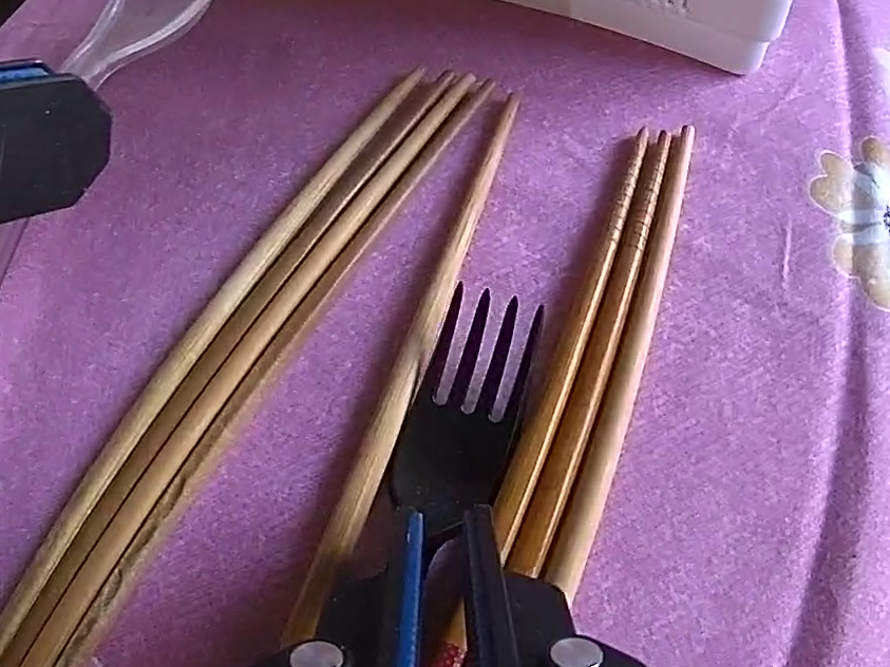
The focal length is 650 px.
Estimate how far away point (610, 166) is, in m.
0.17
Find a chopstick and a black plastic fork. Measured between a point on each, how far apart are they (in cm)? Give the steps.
Chopstick: pixel (292, 215), depth ~ 17.4 cm
Black plastic fork: pixel (451, 454), depth ~ 14.5 cm
Offset across the image ~ 7.5 cm
Depth offset = 17.4 - 14.5 = 2.9 cm
Straight-line distance = sqrt(offset across the image**2 + depth offset**2) = sqrt(7.5**2 + 2.9**2) = 8.0 cm
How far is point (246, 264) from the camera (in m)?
0.17
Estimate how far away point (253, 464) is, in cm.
15.1
